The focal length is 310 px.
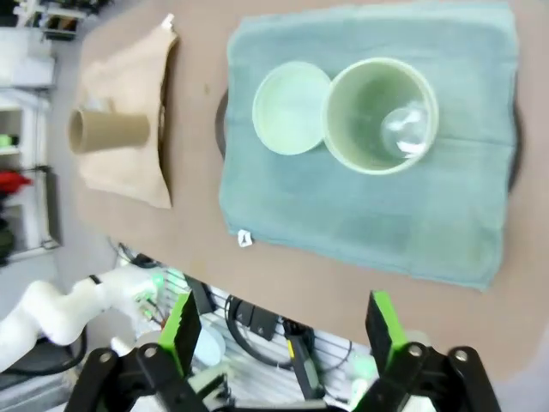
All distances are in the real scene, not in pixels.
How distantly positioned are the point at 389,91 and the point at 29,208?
14.397 ft

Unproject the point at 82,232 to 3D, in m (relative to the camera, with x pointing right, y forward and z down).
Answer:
(-2.030, 2.796, 0.194)

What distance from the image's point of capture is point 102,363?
0.085 meters

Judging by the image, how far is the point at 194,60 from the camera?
498 millimetres

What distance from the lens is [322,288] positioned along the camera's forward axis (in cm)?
44.8

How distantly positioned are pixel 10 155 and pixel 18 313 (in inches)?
137.25

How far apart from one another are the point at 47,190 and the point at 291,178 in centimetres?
414.6

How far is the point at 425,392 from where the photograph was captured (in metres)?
0.086

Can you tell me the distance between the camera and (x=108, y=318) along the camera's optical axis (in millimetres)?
2790

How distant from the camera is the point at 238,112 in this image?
0.447 metres

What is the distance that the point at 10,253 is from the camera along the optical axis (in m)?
2.767

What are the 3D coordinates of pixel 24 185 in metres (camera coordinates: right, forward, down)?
(-3.144, 2.936, -0.343)

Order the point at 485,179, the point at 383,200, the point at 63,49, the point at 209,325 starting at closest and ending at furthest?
the point at 485,179 → the point at 383,200 → the point at 209,325 → the point at 63,49

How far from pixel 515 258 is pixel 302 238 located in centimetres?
28.8

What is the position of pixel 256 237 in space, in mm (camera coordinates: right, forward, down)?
(-33, 486, 37)

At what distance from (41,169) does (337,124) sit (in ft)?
13.955

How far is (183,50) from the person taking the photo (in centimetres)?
50.9

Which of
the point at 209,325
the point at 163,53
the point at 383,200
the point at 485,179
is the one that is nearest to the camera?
the point at 485,179

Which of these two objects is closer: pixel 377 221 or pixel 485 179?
pixel 485 179

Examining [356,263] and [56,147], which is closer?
[356,263]

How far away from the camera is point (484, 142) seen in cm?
29.5

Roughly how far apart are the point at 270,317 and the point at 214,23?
24.09 inches
